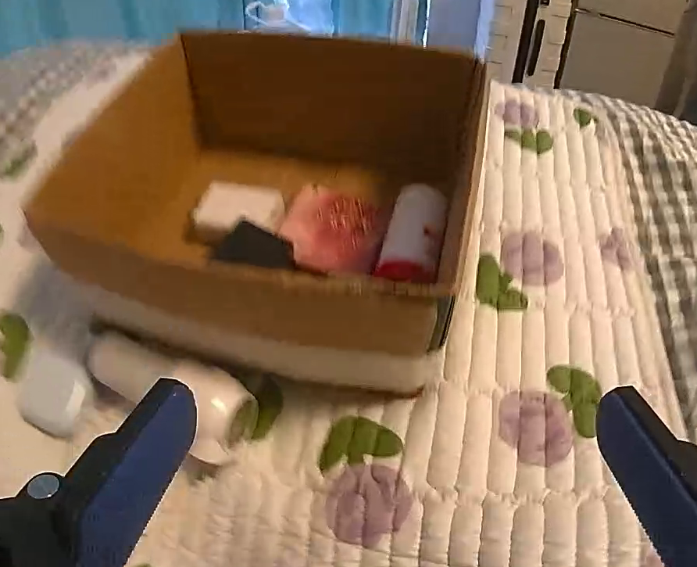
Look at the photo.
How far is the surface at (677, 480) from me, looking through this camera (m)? 0.064 m or so.
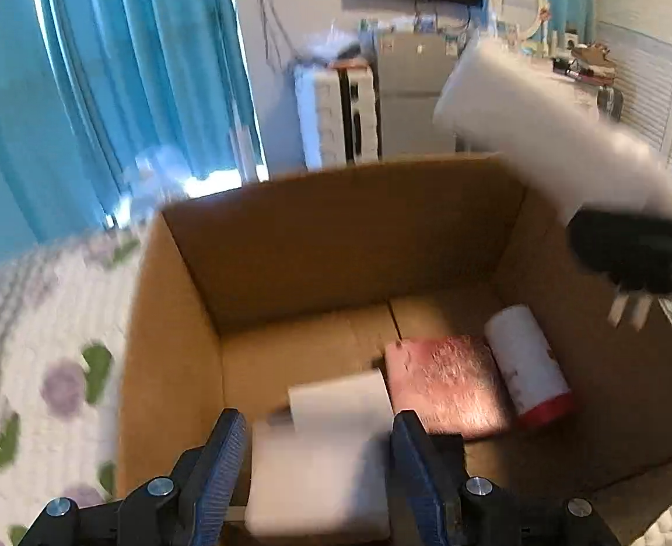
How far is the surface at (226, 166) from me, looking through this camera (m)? 1.925 m or so.
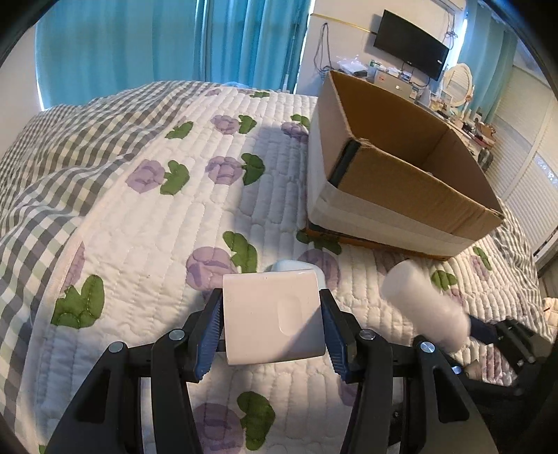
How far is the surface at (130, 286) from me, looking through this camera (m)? 0.112 m or so.
